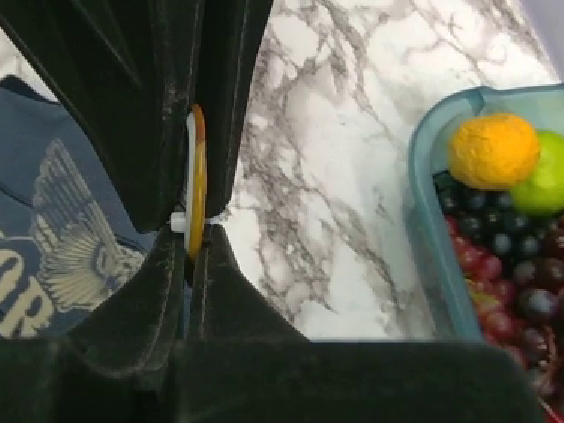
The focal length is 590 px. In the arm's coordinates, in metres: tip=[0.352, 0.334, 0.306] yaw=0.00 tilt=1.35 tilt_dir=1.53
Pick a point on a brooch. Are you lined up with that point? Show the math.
Brooch: pixel (195, 164)
Spot straight below the gripper: (143, 380)
Gap right in the image ≈ -0.002 m
Gap up in the image ≈ 0.009 m
Image right, in the arm's axes = (cos(yaw), sin(yaw)) = (cos(0.00), sin(0.00)) = (1.000, 0.000)
Image up, in the arm's axes = (-sin(yaw), cos(yaw)) = (0.000, 1.000)
Move = gap right * image right + gap up * image up = -0.002 * (1.000, 0.000) + 0.009 * (0.000, 1.000) = (-0.002, 0.009) m
Target = tip + move = (0.352, 0.334) + (-0.002, 0.009) = (0.350, 0.343) m
Distance to move = sqrt((-0.002)^2 + 0.009^2) = 0.009 m
Lined up (within 0.02 m)? 0.009 < 0.02, so yes
